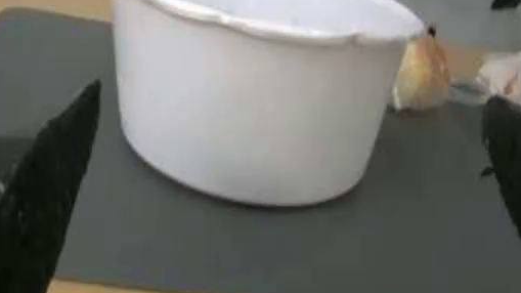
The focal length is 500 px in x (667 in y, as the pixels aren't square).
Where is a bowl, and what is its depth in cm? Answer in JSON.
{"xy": [252, 71], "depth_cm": 26.2}
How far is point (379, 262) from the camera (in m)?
0.280
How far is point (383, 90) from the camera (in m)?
0.308
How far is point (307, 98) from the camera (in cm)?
27.2
